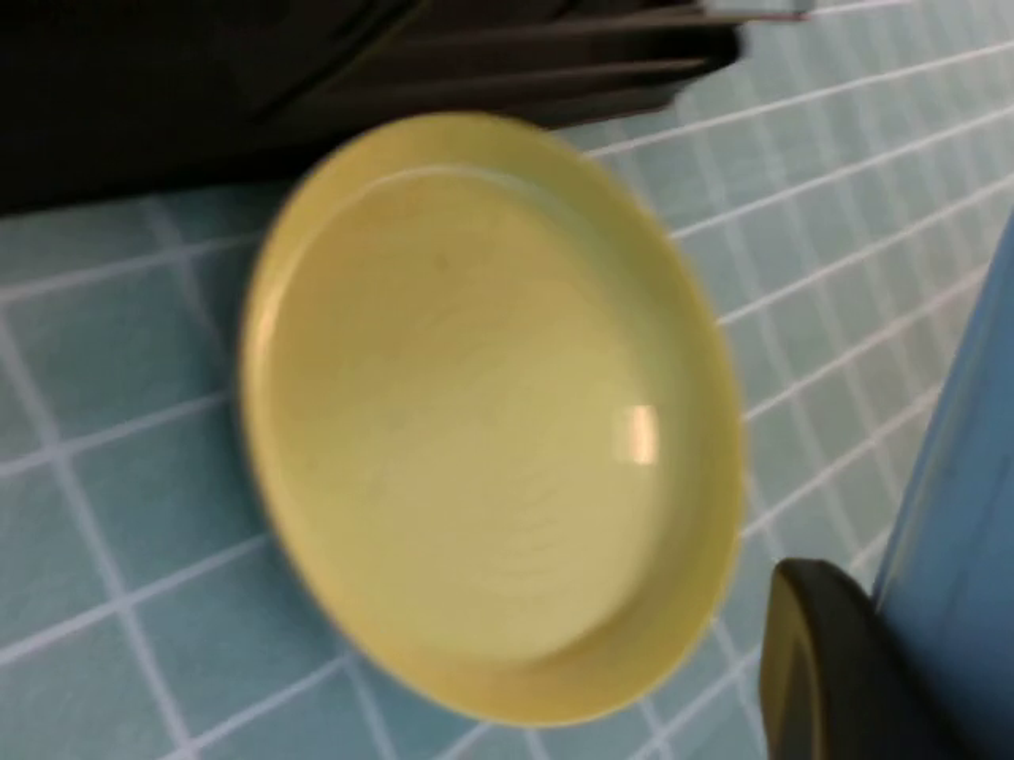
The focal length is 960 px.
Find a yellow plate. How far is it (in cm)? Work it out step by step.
Position in the image: (484, 412)
Edges: (348, 145), (638, 695)
Span in pixels = sqrt((638 - 348)^2 + (695 - 145)^2) = 622 px
True span: about 20.1 cm
Distance = focal length * true span / span in pixels = 960 * 20.1 / 622 = 31.0 cm
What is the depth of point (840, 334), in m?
0.489
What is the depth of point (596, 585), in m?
0.344
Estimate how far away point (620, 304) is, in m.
0.368
